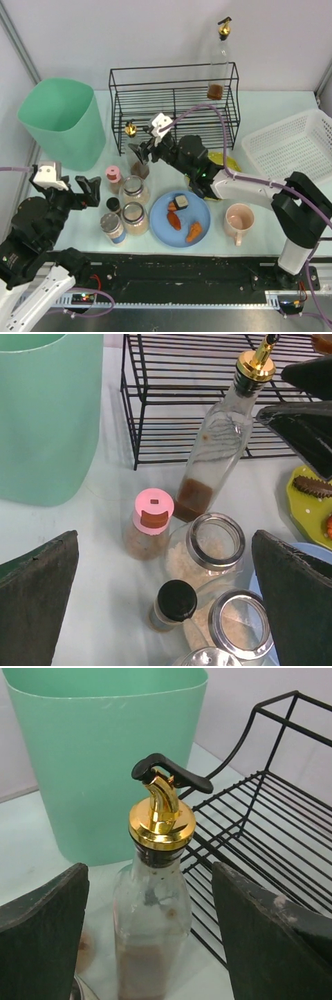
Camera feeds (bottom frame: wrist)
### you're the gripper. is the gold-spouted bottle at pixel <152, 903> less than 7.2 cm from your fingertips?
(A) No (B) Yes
(B) Yes

